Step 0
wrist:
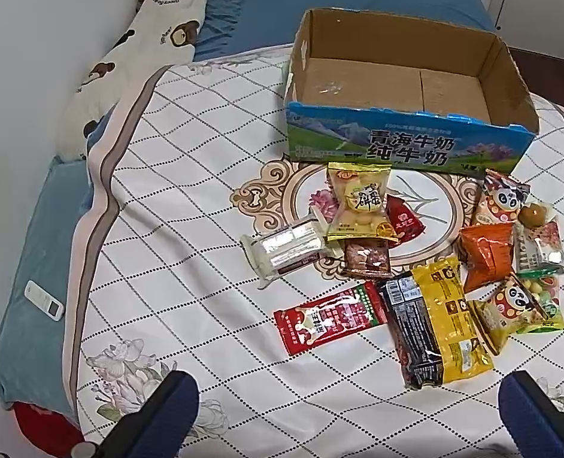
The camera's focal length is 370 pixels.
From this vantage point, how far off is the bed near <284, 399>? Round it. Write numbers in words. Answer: thirty-seven centimetres
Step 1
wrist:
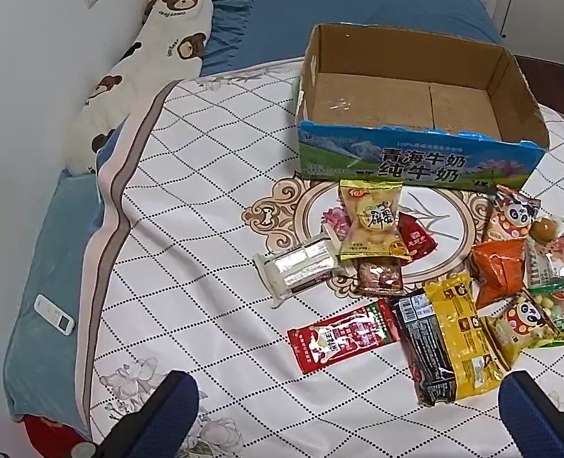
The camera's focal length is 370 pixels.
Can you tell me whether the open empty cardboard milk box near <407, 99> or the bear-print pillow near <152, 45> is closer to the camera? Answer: the open empty cardboard milk box
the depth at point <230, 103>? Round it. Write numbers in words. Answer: fifty-four centimetres
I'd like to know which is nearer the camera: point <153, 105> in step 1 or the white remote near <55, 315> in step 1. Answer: point <153, 105> in step 1
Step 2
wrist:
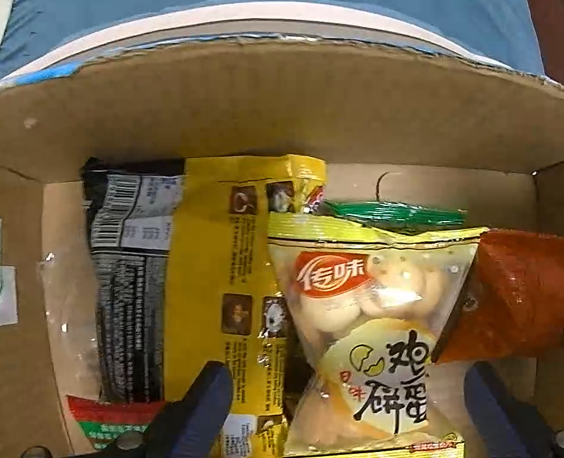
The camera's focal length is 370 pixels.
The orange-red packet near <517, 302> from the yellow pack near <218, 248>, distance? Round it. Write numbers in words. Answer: fourteen centimetres
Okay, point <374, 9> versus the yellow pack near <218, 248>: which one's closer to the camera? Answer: the yellow pack near <218, 248>
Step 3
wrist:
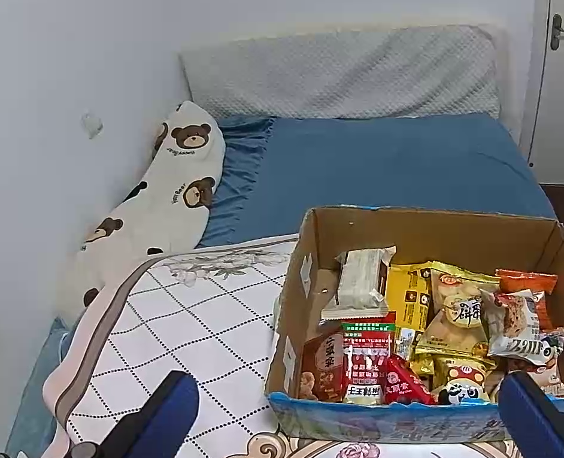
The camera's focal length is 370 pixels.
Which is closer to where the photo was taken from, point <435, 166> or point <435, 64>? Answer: point <435, 166>
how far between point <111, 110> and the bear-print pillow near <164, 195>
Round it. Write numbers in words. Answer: thirty-eight centimetres
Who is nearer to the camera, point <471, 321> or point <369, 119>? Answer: point <471, 321>
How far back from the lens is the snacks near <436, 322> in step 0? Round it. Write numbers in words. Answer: thirty-eight centimetres
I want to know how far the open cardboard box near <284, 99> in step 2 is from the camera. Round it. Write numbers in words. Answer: thirteen centimetres
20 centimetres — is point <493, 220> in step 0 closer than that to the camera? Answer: no
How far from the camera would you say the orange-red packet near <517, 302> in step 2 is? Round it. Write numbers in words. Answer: fifteen centimetres
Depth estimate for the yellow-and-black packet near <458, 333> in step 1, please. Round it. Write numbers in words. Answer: thirty-seven centimetres
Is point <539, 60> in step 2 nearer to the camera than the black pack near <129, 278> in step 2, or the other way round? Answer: the black pack near <129, 278> in step 2
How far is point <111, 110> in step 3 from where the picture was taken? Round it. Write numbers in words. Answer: one hundred nineteen centimetres
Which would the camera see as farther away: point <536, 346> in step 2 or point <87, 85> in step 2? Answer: point <536, 346> in step 2
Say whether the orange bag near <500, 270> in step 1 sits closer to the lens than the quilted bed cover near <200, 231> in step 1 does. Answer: yes
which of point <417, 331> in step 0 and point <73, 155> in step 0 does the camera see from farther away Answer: point <73, 155> in step 0
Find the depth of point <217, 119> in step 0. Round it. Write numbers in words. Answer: fifty-one centimetres
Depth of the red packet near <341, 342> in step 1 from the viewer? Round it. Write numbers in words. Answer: forty centimetres
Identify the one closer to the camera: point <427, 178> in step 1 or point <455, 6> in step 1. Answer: point <427, 178> in step 1
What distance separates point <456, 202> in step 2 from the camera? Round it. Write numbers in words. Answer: twenty centimetres
